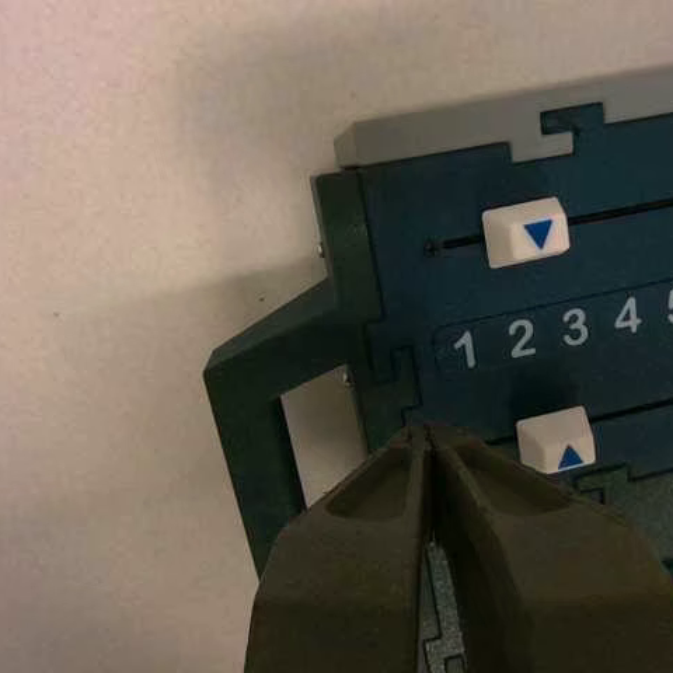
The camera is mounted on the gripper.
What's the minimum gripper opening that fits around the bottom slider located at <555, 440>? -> A gripper closing on the bottom slider located at <555, 440> needs an opening of about 2.0 cm.
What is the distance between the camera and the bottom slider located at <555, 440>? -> Seen from the camera, the bottom slider located at <555, 440> lies at a depth of 15.6 cm.
